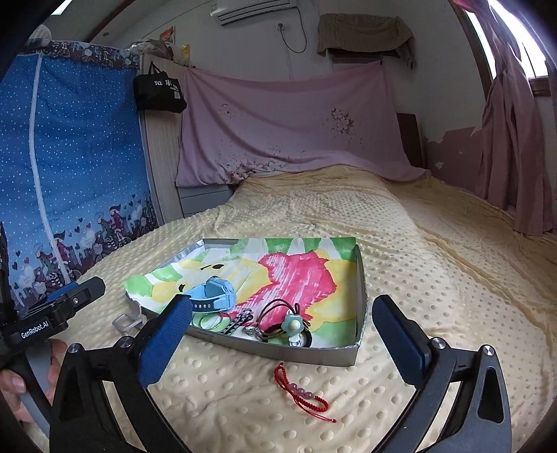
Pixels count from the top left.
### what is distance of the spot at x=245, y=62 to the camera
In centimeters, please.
The camera is 139.8cm from the spot at x=245, y=62.

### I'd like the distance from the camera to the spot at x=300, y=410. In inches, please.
Its depth is about 5.4in.

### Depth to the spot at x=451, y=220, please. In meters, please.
Close to 0.607m.

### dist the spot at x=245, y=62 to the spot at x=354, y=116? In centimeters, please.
It comes to 106.1cm.

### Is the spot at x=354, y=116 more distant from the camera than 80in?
nope

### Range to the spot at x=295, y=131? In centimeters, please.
Its depth is about 148.2cm.

